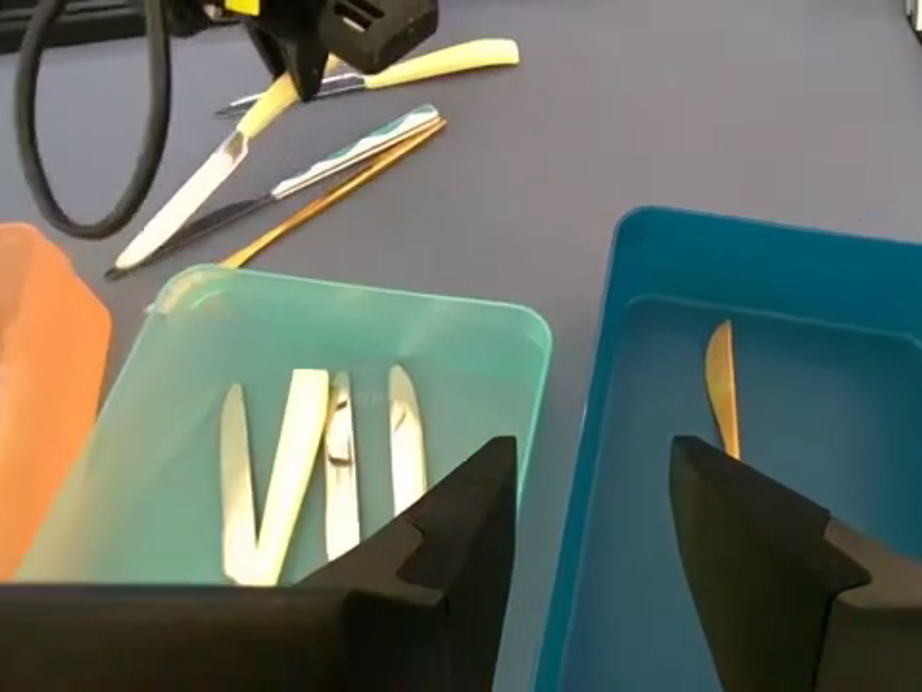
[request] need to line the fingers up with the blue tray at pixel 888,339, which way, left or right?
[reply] Right
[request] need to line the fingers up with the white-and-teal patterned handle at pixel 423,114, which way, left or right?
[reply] Left
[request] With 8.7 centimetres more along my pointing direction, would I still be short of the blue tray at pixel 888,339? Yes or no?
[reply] Yes
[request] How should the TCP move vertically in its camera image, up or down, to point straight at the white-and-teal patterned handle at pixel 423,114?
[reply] Up
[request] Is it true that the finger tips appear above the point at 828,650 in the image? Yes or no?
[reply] Yes
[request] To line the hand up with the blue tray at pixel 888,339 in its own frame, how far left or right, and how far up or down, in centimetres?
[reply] 17.9 centimetres to the right, then 5.1 centimetres down
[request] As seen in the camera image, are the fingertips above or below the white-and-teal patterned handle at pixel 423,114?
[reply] Below
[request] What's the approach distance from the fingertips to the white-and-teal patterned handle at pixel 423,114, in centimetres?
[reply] About 34.3 centimetres
